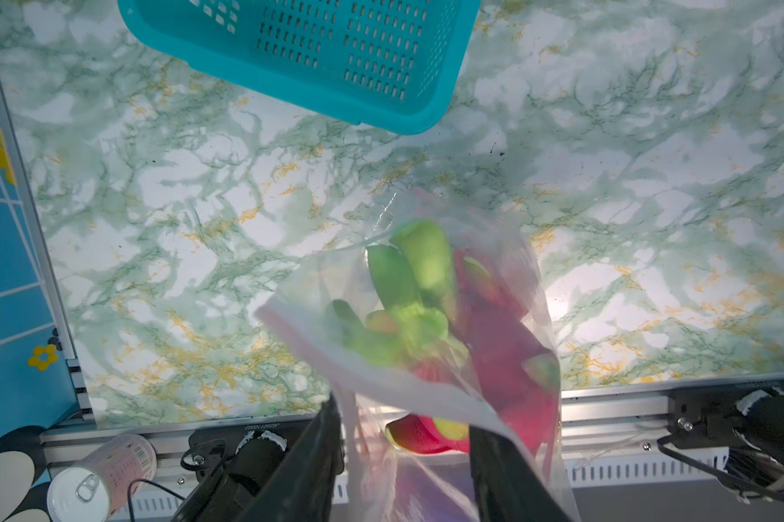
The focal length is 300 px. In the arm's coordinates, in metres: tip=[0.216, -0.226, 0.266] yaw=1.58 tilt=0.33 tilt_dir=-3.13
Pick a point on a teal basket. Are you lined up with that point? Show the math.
Teal basket: at (329, 54)
Where the gripper would land: (399, 262)
Error right in the image ≈ -0.074 m
Error up in the image ≈ 0.211 m
Image right, in the arm's axes = (cos(yaw), sin(yaw)) = (cos(1.58), sin(1.58)) = (-0.009, 1.000)
Image up, in the arm's axes = (-sin(yaw), cos(yaw)) = (-1.000, -0.009)
Move = error right × image right + error up × image up = -0.074 × (-0.009, 1.000) + 0.211 × (-1.000, -0.009) = (-0.210, -0.076) m
New position = tip + move = (0.216, -0.226) + (-0.210, -0.076) = (0.006, -0.302) m
Length of the move = √((-0.210)² + (-0.076)²) = 0.223 m
Lined up (within 0.02 m)? 0.223 ≥ 0.02, so no
